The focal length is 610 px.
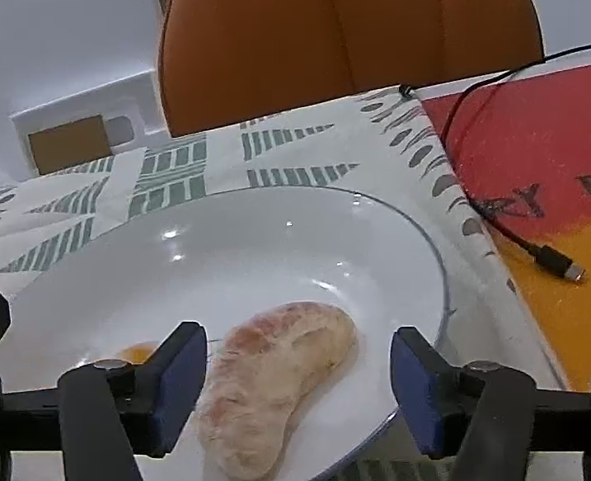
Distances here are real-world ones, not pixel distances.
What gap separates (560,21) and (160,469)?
129.4 cm

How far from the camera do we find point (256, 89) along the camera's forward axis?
28.45 inches

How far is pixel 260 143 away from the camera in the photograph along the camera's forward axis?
0.480 metres

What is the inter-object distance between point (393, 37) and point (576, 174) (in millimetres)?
471

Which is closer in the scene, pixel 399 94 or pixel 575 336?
pixel 575 336

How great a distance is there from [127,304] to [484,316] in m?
0.176

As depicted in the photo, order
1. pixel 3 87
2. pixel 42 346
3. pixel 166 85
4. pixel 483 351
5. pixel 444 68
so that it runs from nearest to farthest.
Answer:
pixel 483 351 → pixel 42 346 → pixel 166 85 → pixel 444 68 → pixel 3 87

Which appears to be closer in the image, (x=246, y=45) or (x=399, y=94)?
(x=399, y=94)

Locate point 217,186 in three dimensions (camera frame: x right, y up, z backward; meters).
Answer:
(-0.054, 0.038, -0.424)

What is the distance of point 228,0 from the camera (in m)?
0.708

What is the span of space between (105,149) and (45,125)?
0.199 metres

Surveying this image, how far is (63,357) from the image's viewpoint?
0.278m

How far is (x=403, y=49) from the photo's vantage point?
760 millimetres

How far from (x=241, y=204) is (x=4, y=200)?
31.6 cm

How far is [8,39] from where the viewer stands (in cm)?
159.6

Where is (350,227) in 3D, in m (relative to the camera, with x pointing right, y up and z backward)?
(0.026, 0.006, -0.287)

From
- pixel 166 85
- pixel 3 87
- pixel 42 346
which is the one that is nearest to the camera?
pixel 42 346

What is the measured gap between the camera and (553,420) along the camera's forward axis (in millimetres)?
86

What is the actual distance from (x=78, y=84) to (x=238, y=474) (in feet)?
5.536

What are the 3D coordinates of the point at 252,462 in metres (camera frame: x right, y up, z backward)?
(-0.015, -0.077, -0.203)

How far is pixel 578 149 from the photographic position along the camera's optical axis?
1.205 ft

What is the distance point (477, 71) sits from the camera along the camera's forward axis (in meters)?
0.735

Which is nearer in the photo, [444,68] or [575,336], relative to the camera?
[575,336]
